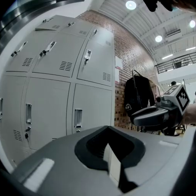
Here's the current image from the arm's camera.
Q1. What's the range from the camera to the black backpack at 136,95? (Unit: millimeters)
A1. The black backpack at 136,95 sits about 749 mm away.

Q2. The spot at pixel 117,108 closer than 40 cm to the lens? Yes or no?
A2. no

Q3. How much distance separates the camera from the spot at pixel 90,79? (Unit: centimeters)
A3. Estimated at 38 cm.

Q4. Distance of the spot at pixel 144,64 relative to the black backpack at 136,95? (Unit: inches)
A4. Somewhere around 88 in.

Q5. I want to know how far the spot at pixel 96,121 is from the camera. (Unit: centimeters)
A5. I'd say 36 cm.

